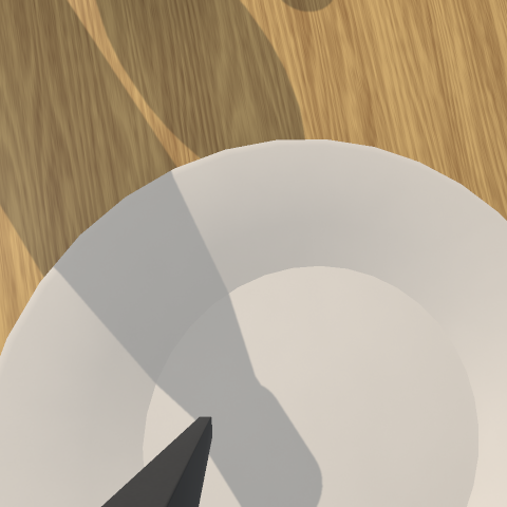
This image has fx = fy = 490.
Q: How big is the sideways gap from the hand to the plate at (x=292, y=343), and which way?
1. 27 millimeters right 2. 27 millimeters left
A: 2. 27 millimeters left
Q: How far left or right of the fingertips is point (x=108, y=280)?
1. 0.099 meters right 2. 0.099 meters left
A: 2. 0.099 meters left
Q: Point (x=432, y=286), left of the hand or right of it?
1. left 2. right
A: 2. right
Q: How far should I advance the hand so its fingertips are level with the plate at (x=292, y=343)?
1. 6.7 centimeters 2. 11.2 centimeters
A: 1. 6.7 centimeters
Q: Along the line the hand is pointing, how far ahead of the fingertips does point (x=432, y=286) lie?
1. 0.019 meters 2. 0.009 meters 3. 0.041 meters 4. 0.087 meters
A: 4. 0.087 meters
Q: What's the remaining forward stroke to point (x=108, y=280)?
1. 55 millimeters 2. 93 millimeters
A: 1. 55 millimeters
